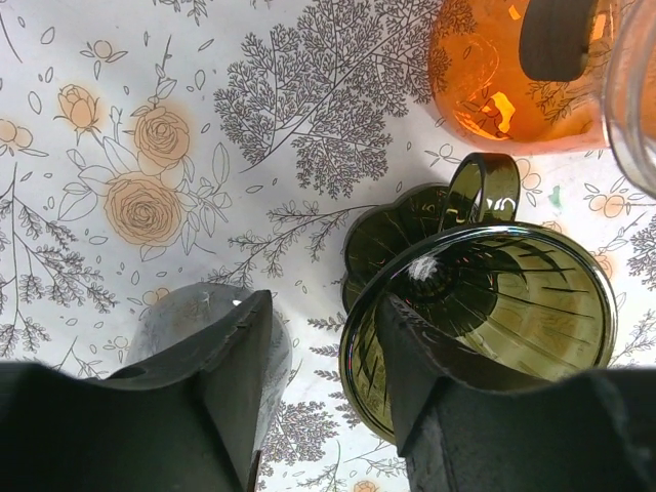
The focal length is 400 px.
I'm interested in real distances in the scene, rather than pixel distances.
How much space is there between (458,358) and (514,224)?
0.066m

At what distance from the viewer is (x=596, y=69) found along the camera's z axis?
3.67 inches

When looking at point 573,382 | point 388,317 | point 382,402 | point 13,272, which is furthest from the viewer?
point 13,272

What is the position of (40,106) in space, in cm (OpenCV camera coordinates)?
(-13.7, -6.8, 18.7)

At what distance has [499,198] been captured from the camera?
0.139 metres

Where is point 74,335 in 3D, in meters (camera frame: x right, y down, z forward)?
(-0.151, 0.051, 0.234)

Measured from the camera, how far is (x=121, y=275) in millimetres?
221

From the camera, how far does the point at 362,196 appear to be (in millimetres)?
211

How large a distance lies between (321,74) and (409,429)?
0.158 metres

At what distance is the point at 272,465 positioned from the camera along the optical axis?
0.280 metres

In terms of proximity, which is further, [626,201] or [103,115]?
[626,201]

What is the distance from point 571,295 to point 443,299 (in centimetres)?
7.3

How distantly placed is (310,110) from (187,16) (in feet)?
0.221

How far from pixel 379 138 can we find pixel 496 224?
8.8 centimetres

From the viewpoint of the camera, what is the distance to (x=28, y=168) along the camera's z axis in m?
0.198

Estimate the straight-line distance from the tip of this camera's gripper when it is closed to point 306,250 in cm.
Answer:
7.5

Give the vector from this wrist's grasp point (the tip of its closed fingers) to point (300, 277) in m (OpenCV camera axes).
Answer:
(-0.014, -0.004, 0.077)

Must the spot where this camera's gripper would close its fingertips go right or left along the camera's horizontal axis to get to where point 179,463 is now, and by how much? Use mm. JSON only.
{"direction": "left", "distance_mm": 22}

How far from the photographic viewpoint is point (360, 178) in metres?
0.207

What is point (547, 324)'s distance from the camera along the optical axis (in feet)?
0.557

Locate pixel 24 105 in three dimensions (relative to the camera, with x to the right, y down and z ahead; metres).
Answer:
(-0.144, -0.068, 0.187)

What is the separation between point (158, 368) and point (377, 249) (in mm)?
140

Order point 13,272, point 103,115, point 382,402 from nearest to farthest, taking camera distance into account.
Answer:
point 382,402 < point 103,115 < point 13,272

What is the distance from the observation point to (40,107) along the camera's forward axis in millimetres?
188

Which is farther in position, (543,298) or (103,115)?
(103,115)

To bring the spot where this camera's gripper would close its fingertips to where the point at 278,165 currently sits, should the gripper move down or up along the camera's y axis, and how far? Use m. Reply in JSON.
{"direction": "up", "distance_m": 0.062}

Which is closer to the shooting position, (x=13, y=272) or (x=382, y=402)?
(x=382, y=402)
